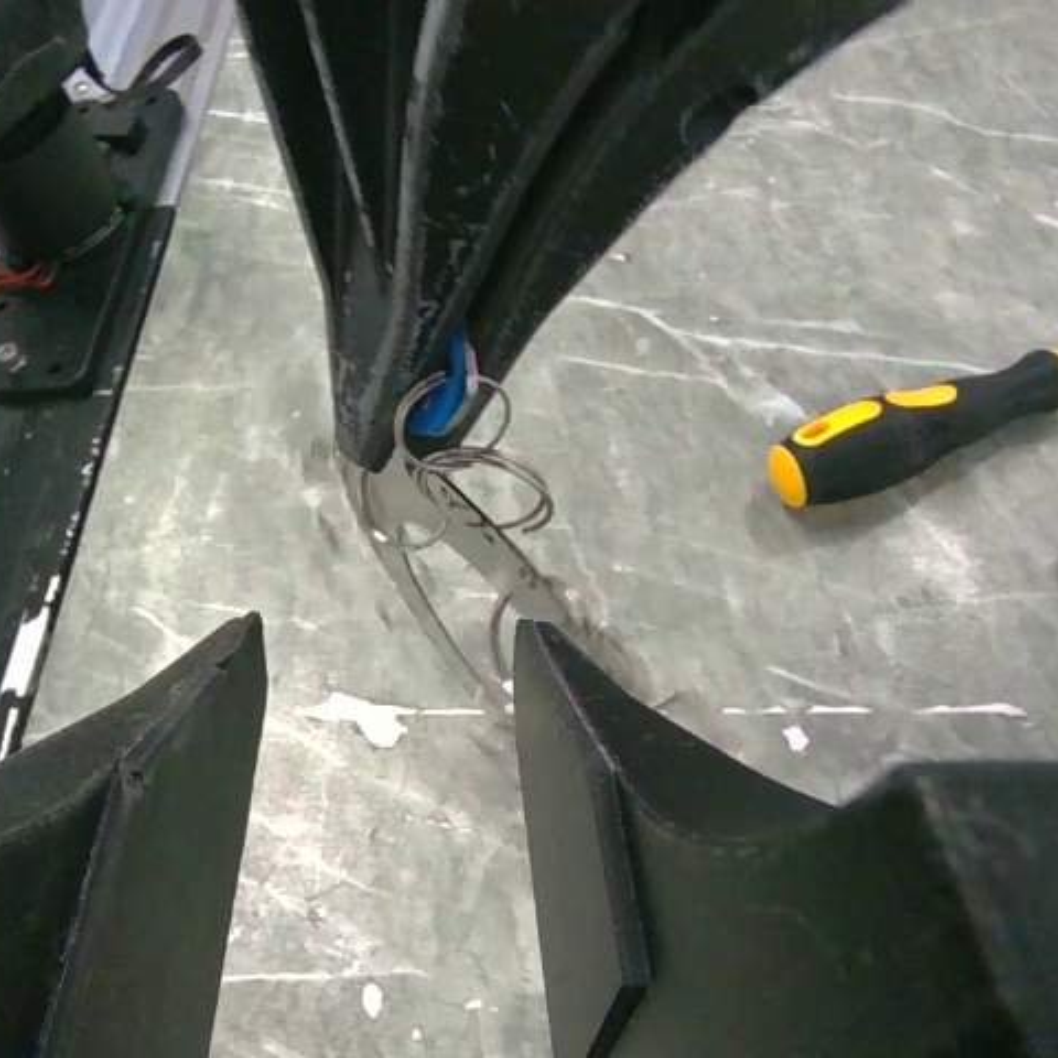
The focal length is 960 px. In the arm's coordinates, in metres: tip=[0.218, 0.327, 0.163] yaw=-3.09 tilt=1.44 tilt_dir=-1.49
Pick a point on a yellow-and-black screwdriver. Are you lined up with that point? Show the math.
Yellow-and-black screwdriver: at (880, 439)
Where the gripper would land if it went straight down: (509, 869)
Offset right in the picture ~ 0.122 m
Offset up in the picture ~ 0.116 m
Picture right, in the arm's axes = (cos(yaw), sin(yaw)) = (cos(-3.09), sin(-3.09)) = (-0.999, -0.052)
Picture up, in the arm's axes = (-sin(yaw), cos(yaw)) = (0.052, -0.999)
Move = offset right * picture right + offset up * picture up = 0.122 * (-0.999, -0.052) + 0.116 * (0.052, -0.999) = (-0.116, -0.122) m
New position = tip + move = (0.218, 0.327) + (-0.116, -0.122) = (0.102, 0.205) m
Length of the move = sqrt((-0.116)**2 + (-0.122)**2) = 0.168 m
Lined up (within 0.02 m)? 0.168 >= 0.02, so no
